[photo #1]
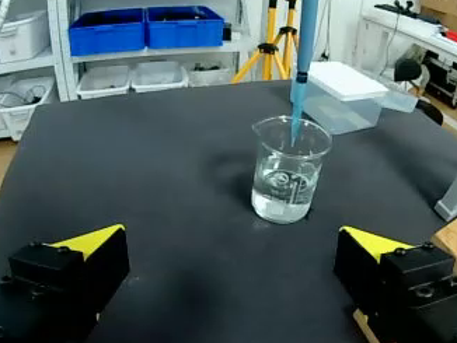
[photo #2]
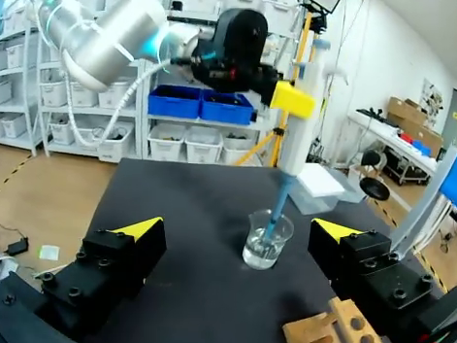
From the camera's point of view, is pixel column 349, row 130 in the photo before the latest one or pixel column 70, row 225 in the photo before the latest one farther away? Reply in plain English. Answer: Ranking pixel column 70, row 225 in the photo before the latest one and pixel column 349, row 130 in the photo before the latest one by depth, the farther comes out as pixel column 349, row 130 in the photo before the latest one.
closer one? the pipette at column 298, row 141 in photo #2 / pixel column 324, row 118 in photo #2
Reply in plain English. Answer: Between the pipette at column 298, row 141 in photo #2 and pixel column 324, row 118 in photo #2, the one closer to the camera is the pipette at column 298, row 141 in photo #2.
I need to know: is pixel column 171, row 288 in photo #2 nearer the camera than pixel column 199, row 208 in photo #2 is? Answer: yes
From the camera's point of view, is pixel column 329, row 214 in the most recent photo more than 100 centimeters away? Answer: no
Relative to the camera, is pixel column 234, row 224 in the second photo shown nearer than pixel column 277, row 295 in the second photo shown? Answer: no
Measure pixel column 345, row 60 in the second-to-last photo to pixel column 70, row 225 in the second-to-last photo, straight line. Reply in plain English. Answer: The estimated distance from pixel column 70, row 225 in the second-to-last photo to pixel column 345, row 60 in the second-to-last photo is 286.3 centimeters.
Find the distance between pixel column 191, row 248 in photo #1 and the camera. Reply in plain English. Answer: The depth of pixel column 191, row 248 in photo #1 is 24.8 centimeters.
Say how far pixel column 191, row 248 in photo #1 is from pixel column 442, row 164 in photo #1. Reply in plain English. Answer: Pixel column 191, row 248 in photo #1 and pixel column 442, row 164 in photo #1 are 36.3 centimeters apart.
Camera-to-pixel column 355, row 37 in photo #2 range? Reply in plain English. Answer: The distance from the camera to pixel column 355, row 37 in photo #2 is 183.8 centimeters.
